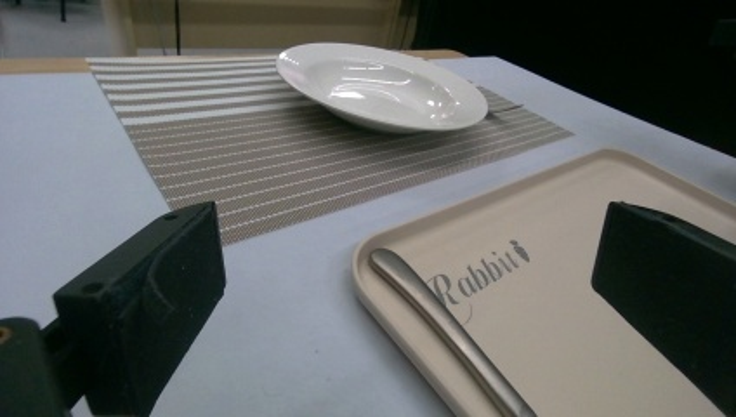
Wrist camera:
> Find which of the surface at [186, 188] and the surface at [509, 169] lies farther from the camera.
the surface at [509, 169]
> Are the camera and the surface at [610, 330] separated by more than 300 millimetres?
no
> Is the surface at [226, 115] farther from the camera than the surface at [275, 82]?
no
